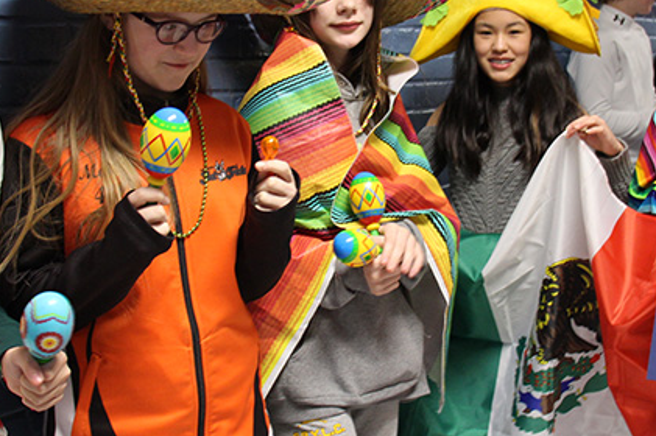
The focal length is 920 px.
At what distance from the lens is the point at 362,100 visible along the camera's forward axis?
2149mm

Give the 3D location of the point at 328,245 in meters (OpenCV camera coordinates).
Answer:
(0.00, 0.06, 1.96)

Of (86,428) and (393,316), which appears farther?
(393,316)

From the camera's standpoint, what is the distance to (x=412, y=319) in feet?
6.99

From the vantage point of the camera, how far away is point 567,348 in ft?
8.23

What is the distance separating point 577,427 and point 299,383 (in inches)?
39.4

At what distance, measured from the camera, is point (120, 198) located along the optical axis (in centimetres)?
160

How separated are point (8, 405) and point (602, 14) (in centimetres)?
298

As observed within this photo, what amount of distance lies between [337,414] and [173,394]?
1.57 feet

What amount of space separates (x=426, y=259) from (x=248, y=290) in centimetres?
52

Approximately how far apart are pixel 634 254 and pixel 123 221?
131cm

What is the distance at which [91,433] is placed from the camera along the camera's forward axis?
1.64 metres

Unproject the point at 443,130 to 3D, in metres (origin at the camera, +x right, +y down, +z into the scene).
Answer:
(0.33, -0.26, 2.64)

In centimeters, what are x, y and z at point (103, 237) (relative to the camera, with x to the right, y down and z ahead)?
(-37, 3, 155)

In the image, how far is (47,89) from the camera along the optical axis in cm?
169

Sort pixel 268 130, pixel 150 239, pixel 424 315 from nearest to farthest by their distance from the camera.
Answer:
pixel 150 239, pixel 268 130, pixel 424 315

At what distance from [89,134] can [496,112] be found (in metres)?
1.33

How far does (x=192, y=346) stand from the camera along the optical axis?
1.67m

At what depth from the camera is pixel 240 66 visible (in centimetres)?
234

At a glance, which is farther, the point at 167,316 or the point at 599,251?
the point at 599,251

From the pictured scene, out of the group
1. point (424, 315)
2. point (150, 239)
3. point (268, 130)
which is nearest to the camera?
point (150, 239)

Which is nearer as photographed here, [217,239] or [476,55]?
[217,239]

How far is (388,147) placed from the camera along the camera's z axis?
7.11ft
